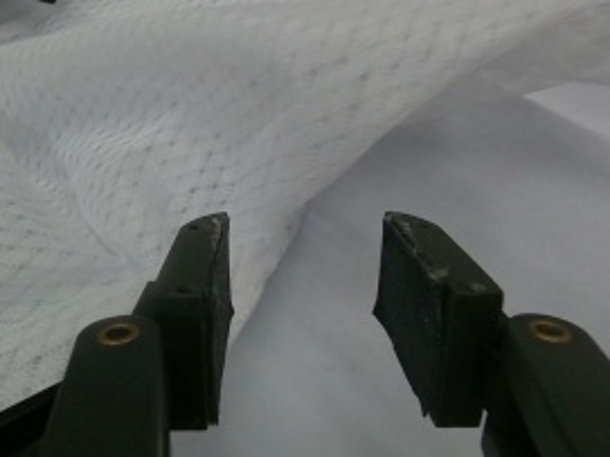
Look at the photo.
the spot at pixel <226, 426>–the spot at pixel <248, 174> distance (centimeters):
8.6
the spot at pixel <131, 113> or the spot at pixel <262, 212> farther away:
spot at pixel <131, 113>
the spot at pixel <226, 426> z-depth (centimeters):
14.3
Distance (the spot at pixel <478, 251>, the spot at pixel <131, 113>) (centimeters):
14.8
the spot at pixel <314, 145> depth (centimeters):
16.6
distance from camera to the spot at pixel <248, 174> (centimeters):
17.7
